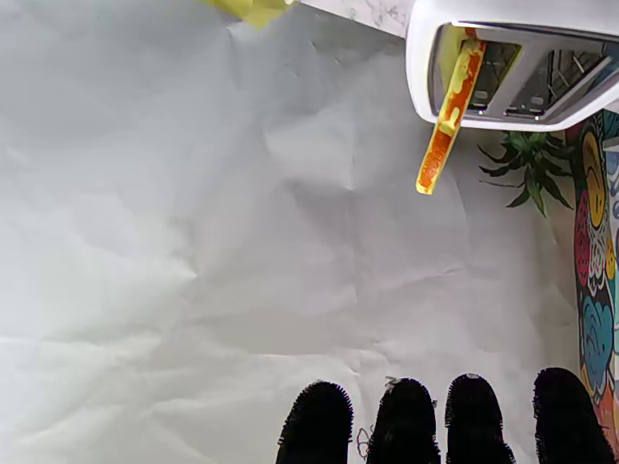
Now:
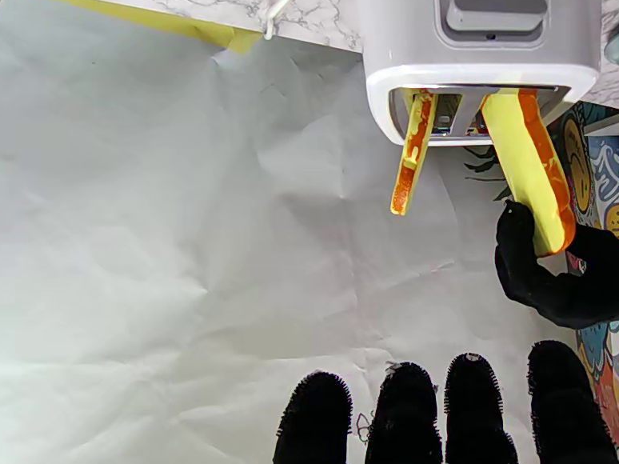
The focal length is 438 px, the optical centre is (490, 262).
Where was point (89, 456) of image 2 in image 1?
[49, 444]
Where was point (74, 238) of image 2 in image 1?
[57, 203]
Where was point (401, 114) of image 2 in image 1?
[442, 68]
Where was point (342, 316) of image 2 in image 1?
[339, 314]
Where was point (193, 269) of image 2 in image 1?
[185, 250]
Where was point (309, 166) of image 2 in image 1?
[318, 154]
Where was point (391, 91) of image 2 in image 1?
[438, 29]
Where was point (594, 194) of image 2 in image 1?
[608, 211]
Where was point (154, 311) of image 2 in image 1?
[137, 291]
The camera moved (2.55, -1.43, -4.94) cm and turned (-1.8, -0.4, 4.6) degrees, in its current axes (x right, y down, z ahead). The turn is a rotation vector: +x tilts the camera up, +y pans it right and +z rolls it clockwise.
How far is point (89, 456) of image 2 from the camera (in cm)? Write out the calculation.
Match in image 1: (49, 444)
Lens distortion: too large to triangulate
Estimated depth ≈ 63.6 cm
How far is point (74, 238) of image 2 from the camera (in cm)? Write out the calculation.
Match in image 1: (57, 203)
Lens distortion: too large to triangulate
Estimated depth ≈ 60.2 cm
